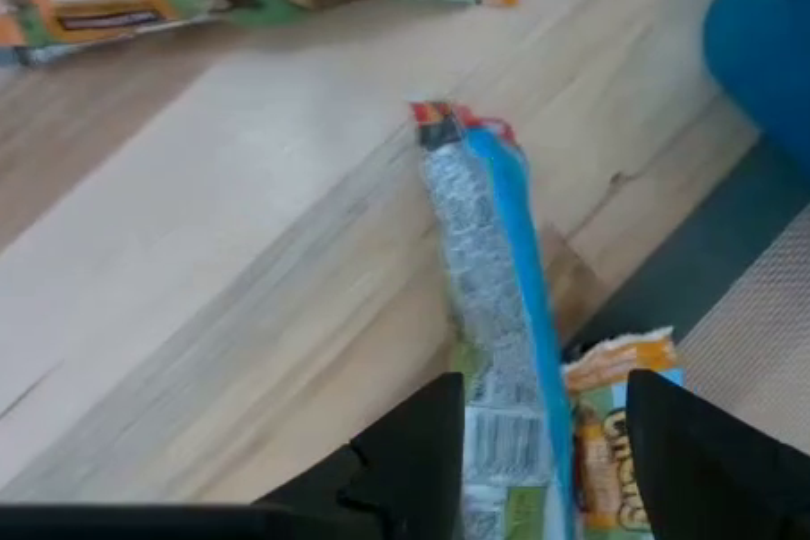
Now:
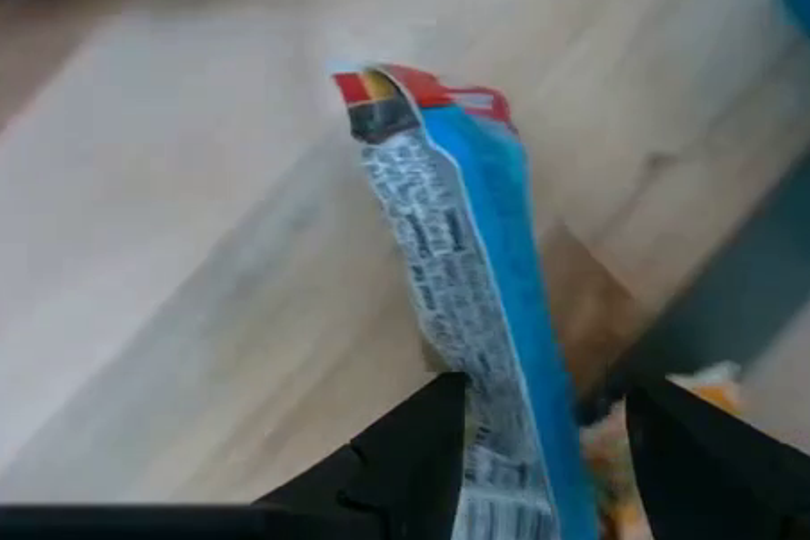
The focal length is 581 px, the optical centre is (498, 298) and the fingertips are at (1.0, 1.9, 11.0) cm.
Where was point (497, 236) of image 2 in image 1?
[512, 216]
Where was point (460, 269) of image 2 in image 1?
[485, 238]
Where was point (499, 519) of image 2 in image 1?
[501, 428]
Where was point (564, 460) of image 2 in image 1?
[552, 393]
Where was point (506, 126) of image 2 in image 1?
[513, 145]
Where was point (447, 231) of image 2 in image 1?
[477, 212]
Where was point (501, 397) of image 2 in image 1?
[505, 333]
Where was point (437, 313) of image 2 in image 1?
[465, 270]
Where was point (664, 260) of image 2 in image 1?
[619, 249]
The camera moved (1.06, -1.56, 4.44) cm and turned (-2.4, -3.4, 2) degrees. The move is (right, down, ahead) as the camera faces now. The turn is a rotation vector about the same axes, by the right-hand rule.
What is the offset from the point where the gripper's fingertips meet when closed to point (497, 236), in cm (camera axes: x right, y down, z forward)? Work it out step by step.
In image 1: (512, 216)
Lens distortion: small
Corrected for the turn = (512, 216) rotated by (2.4, 3.4, -2) degrees = (543, 190)
Disparity in x = 543 - 497 = 46 px
Pixels from centre = 543 - 498 = 45 px
Depth = (focal length * move right - pixels from centre * move ahead) / disparity = (581 * 1.06 - 45 * 4.44) / 46 = (615.86 - 199.8) / 46 = 416.06 / 46 = 9.0 cm
Right of the camera = (x - centre x) * depth / focal length = (497 - 498) * 9.0 / 581 = 0.0 cm
Down from the camera = (y - centre y) * depth / focal length = (236 - 298) * 9.0 / 581 = -1.0 cm
From the fingertips = (right, down, depth) - fingertips = (0.0, -1.0, 9.0) - (1.0, 1.9, 11.0) = (-1.0, -2.9, -2.0) cm
If I closed now, would that point be between the fingertips? no
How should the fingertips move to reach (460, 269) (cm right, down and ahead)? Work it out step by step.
In image 1: (485, 238)
Lens distortion: small
Corrected for the turn = (485, 238) rotated by (2.4, 3.4, -2) degrees = (517, 213)
Disparity in x = 517 - 460 = 57 px
Pixels from centre = 517 - 498 = 19 px
Depth = (focal length * move right - pixels from centre * move ahead) / disparity = (581 * 1.06 - 19 * 4.44) / 57 = (615.86 - 84.36) / 57 = 531.5 / 57 = 9.3 cm
Right of the camera = (x - centre x) * depth / focal length = (460 - 498) * 9.3 / 581 = -0.6 cm
Down from the camera = (y - centre y) * depth / focal length = (269 - 298) * 9.3 / 581 = -0.5 cm
From the fingertips = (right, down, depth) - fingertips = (-0.6, -0.5, 9.3) - (1.0, 1.9, 11.0) = (-1.6, -2.4, -1.7) cm
If I closed now, would that point be between the fingertips? no
